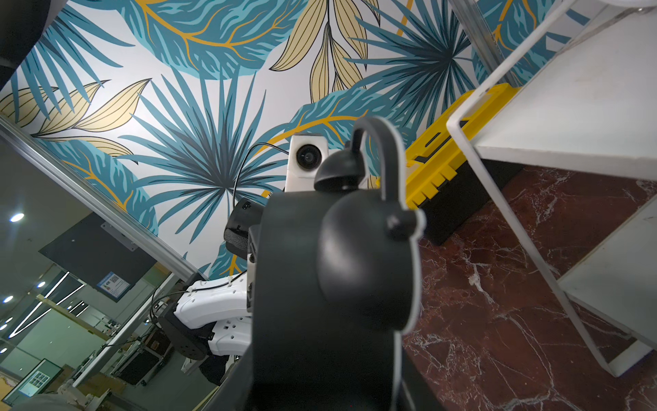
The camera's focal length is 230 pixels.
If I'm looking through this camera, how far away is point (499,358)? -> The distance from the camera to point (499,358) is 349 mm.
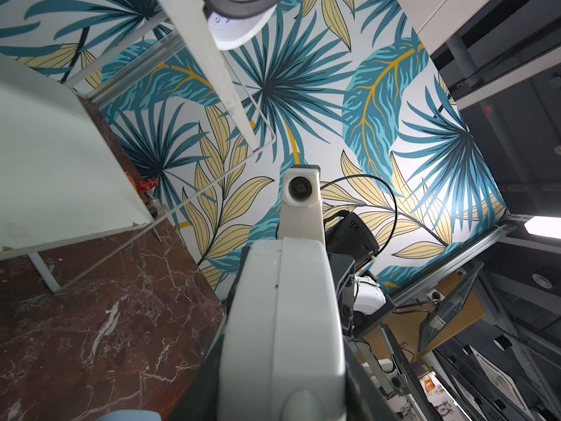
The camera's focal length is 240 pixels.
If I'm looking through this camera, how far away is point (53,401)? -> The distance from the camera to point (53,401) is 260 mm.
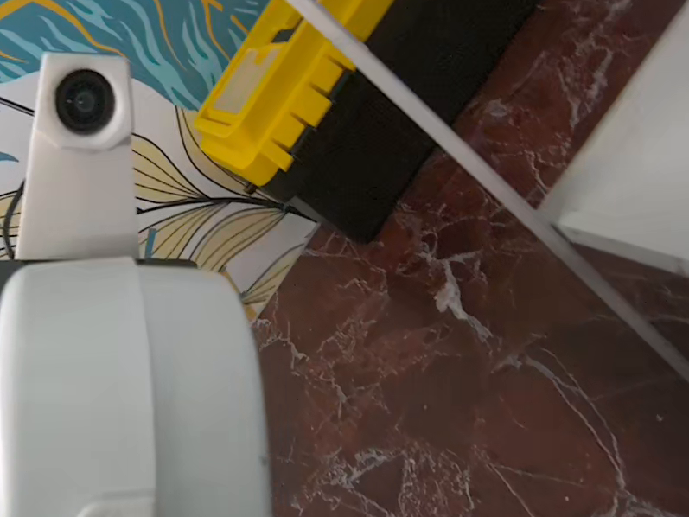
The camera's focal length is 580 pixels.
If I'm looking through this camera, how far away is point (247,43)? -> The distance from the camera to point (247,43) is 622 mm.
